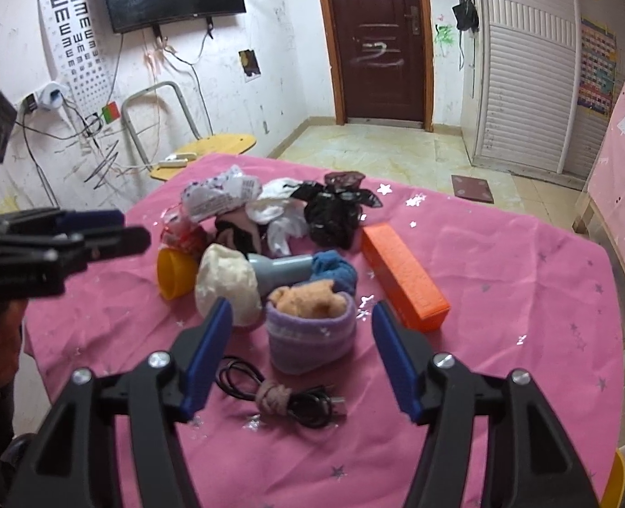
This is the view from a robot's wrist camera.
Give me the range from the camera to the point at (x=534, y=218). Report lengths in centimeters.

22.1 centimeters.

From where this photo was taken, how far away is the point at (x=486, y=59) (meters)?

1.146 meters.

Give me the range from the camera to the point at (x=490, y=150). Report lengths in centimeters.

158.5 centimeters.

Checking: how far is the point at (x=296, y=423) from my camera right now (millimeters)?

139 millimeters.

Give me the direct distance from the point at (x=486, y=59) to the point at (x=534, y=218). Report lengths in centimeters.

168.3 centimeters.

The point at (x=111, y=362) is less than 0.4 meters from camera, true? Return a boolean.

True

